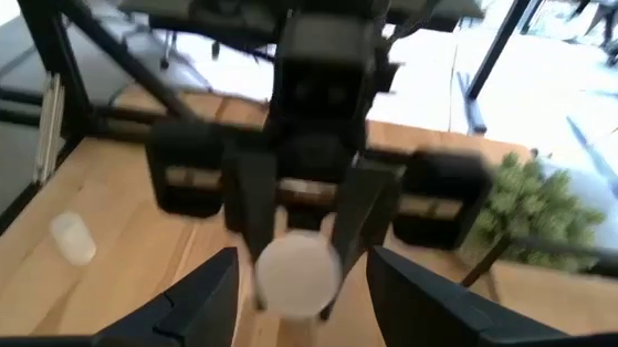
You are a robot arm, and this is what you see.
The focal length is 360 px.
- So how far away from us is the white cap near (74,242) in this picture in inches? A rough figure will do. Format: JSON
- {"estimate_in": 15}
- Please check if the white cap near (74,242)'s width goes beyond 0.6 inches. Format: JSON
- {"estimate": true}
